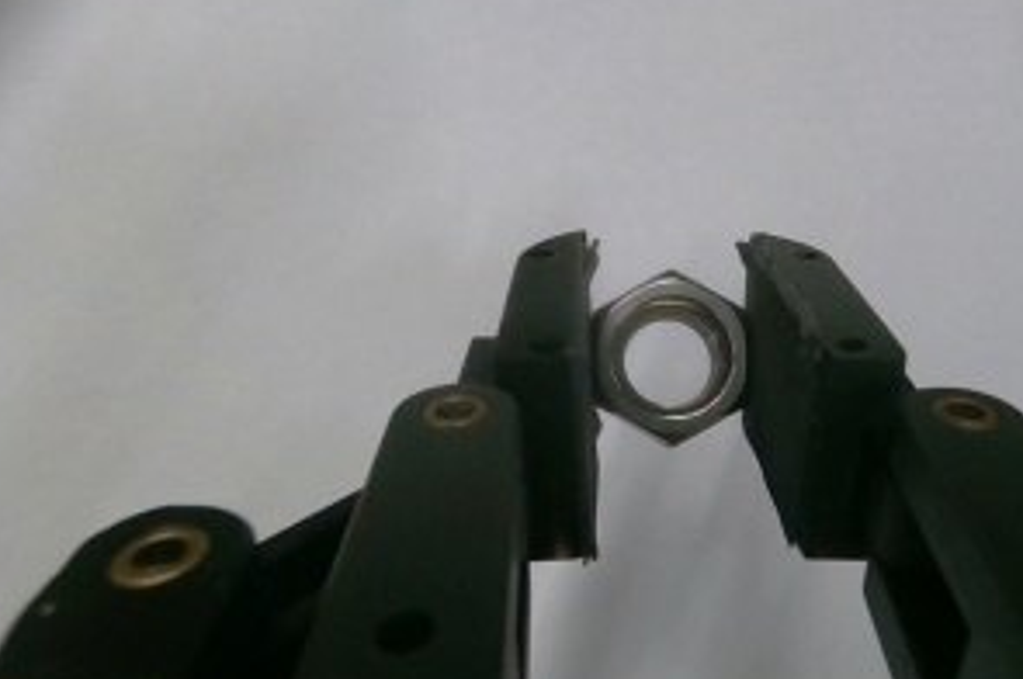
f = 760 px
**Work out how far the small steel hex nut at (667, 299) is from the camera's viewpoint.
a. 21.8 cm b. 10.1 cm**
b

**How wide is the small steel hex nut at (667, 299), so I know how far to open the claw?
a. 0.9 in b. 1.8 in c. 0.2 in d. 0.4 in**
a

